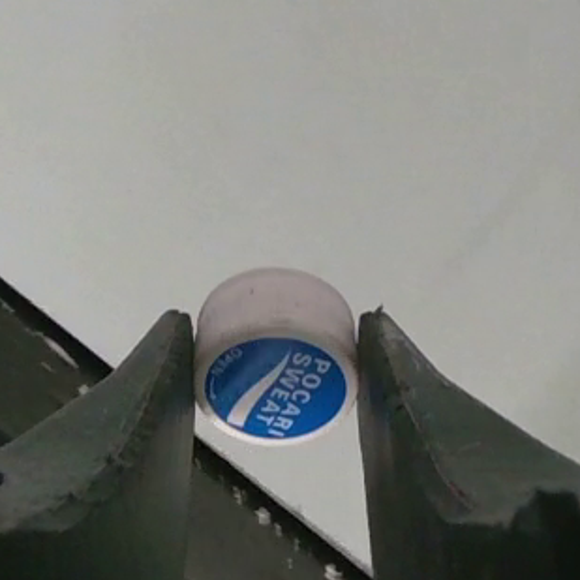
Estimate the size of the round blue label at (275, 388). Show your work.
Physical span ≈ 2.4 cm
Edge pixels: (205, 388), (346, 388)
Apparent span = 346 − 205 = 141 px
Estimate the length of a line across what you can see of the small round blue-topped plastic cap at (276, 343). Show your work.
Physical span ≈ 3.0 cm
Edge pixels: (276, 269), (276, 443)
Apparent span = 443 − 269 = 174 px
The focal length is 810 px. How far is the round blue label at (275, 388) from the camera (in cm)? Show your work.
Depth = focal length × physical span ÷ apparent span = 810 × 2.4 ÷ 141 = 13.8 cm
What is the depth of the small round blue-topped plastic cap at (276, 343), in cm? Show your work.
Depth = focal length × physical span ÷ apparent span = 810 × 3.0 ÷ 174 = 14.0 cm
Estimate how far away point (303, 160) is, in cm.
29.0
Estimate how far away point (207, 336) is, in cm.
13.4
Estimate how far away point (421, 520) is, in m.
0.078
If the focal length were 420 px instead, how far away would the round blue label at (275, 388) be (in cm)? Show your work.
Depth = focal length × physical span ÷ apparent span = 420 × 2.4 ÷ 141 = 7.1 cm
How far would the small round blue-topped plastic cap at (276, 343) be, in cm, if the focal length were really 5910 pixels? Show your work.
Depth = focal length × physical span ÷ apparent span = 5910 × 3.0 ÷ 174 = 101.9 cm
